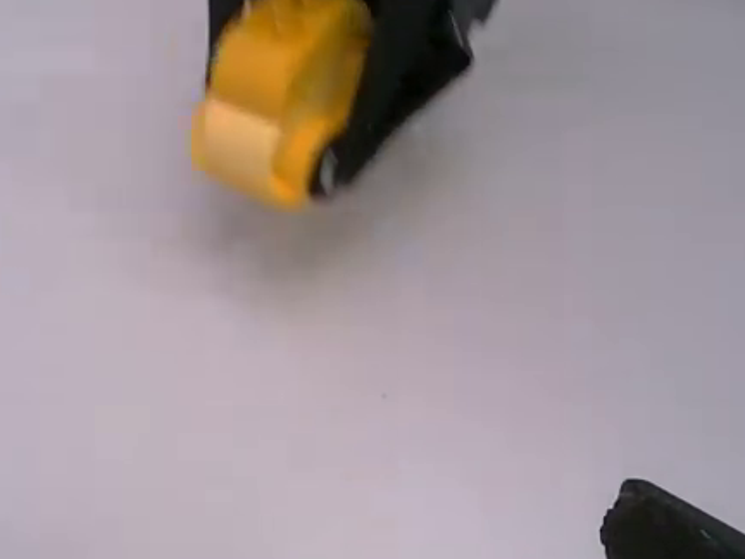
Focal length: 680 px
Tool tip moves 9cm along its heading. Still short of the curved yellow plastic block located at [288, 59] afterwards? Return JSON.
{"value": true}

